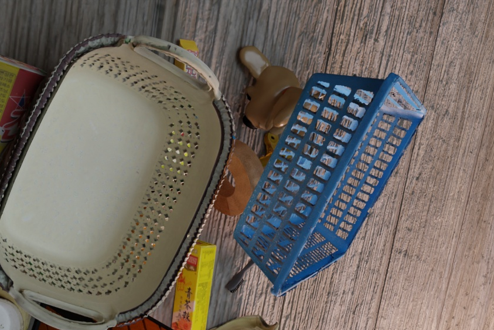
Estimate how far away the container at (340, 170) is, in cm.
70.2
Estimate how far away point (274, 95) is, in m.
0.652
